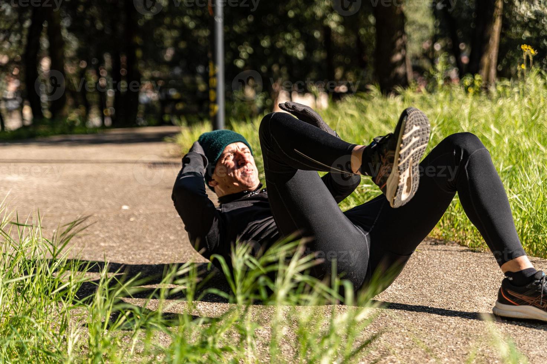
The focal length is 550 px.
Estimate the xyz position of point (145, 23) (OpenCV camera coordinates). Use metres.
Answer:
(-4.94, -6.09, 21.02)

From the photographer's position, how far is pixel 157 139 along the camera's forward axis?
43.8 feet

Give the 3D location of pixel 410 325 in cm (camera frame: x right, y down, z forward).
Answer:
(55, 57, 218)

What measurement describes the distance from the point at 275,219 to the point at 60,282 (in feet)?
3.20

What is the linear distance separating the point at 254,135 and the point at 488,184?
4.43 meters

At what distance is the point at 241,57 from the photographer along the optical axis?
1179 centimetres

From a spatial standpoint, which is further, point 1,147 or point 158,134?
point 158,134

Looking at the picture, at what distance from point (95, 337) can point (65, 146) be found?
34.6 ft

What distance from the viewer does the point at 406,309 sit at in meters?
2.36

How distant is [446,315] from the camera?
7.50 feet

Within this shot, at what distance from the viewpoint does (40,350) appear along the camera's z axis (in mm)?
1585

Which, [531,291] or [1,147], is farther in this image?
[1,147]

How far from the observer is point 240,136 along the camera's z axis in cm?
289

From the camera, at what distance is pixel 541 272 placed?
203 centimetres

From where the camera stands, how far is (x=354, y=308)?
2.29 m

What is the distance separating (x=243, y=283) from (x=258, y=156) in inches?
155

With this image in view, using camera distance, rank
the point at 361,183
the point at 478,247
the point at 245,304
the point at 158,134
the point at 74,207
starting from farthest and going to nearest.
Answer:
1. the point at 158,134
2. the point at 74,207
3. the point at 361,183
4. the point at 478,247
5. the point at 245,304

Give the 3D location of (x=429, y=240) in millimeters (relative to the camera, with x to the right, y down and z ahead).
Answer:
(1051, 392, 3684)

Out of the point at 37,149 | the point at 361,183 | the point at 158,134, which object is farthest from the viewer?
the point at 158,134

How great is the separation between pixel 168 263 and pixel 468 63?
8.65 meters

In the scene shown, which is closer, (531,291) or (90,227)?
(531,291)

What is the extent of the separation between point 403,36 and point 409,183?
8493 millimetres

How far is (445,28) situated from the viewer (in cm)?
1706
